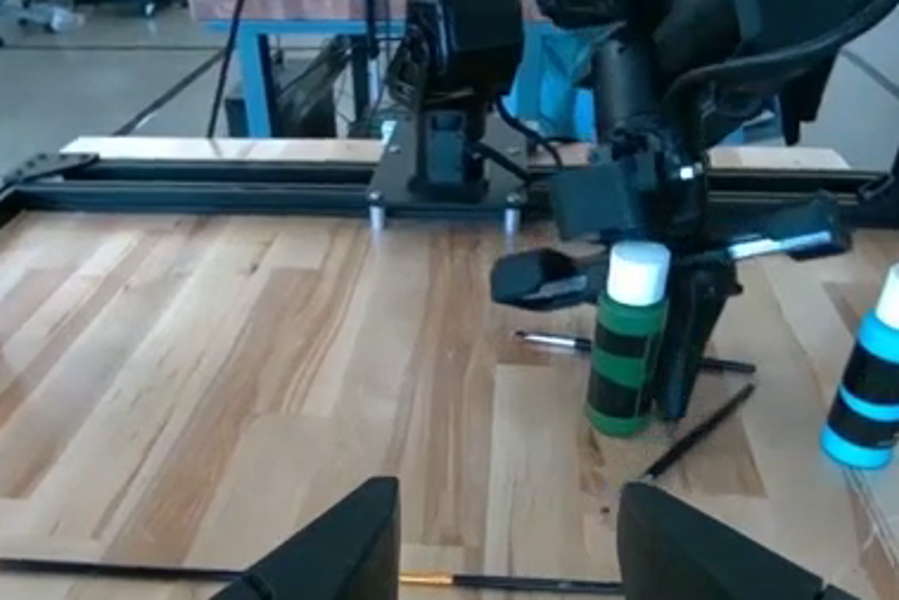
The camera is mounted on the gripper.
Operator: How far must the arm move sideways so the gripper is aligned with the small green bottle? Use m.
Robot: 0.078 m to the right, more or less.
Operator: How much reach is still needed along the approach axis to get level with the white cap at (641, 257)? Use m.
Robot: 0.262 m or so.
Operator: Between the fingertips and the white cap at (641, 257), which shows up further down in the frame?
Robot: In the frame, the fingertips appear further down.
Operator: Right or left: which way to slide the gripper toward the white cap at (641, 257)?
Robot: Right for the white cap at (641, 257).
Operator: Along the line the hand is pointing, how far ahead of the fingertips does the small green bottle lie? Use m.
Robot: Approximately 0.260 m.
